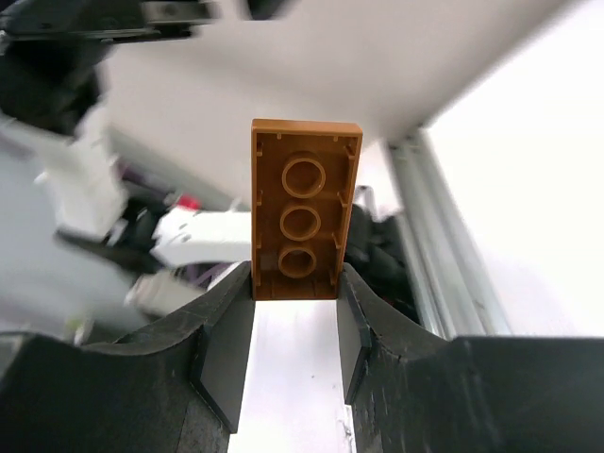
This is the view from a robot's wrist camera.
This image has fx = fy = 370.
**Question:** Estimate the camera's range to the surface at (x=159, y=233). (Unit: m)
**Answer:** The surface at (x=159, y=233) sits about 0.456 m away.

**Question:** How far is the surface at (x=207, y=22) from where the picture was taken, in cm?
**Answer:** Depth: 21.1 cm.

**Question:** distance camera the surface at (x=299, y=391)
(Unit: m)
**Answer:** The camera is 0.529 m from the surface at (x=299, y=391).

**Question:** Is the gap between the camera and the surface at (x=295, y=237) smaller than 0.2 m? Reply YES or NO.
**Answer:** YES

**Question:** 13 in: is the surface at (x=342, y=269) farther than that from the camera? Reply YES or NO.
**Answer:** NO

